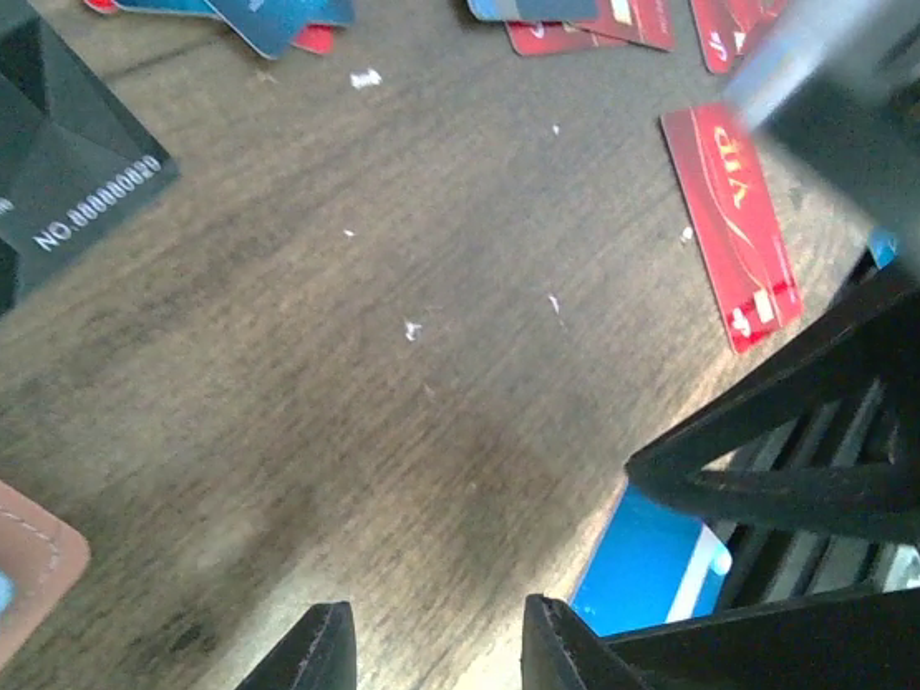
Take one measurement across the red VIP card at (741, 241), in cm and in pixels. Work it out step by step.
True span ≈ 8.6 cm
Endpoints: (699, 107), (770, 334)
Span in the image = √((770 − 699)² + (334 − 107)²) = 238 px
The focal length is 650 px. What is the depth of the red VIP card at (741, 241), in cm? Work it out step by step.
Distance = focal length × true span / span in the image = 650 × 8.6 / 238 = 23.5 cm
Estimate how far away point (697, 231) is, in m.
0.221
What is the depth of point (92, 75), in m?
0.119
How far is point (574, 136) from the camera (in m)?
0.191
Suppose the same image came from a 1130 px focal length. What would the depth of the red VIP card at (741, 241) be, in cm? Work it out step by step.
Distance = focal length × true span / span in the image = 1130 × 8.6 / 238 = 40.8 cm
